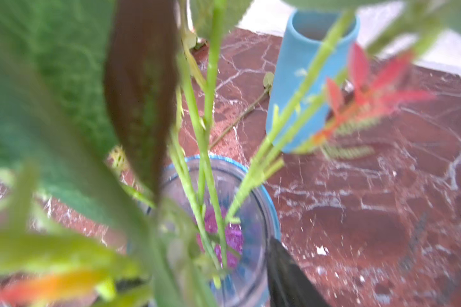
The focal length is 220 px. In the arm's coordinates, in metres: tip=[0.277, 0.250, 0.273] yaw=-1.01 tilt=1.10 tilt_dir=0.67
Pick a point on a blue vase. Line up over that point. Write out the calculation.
Blue vase: at (296, 49)
Where the gripper would land: (241, 276)
Offset right in the picture ~ 0.089 m
Offset up in the picture ~ 0.179 m
Picture right, in the arm's axes = (cos(yaw), sin(yaw)) = (cos(-1.01), sin(-1.01)) = (0.532, -0.847)
Picture up, in the arm's axes = (-sin(yaw), cos(yaw)) = (0.847, 0.532)
Move = offset right * picture right + offset up * picture up = 0.089 * (0.532, -0.847) + 0.179 * (0.847, 0.532) = (0.199, 0.020) m
Target = tip + move = (0.277, 0.250) + (0.199, 0.020) = (0.476, 0.270) m
Length of the move = sqrt(0.199**2 + 0.020**2) = 0.200 m
Lined up before the move (within 0.02 m)? 0.200 >= 0.02, so no
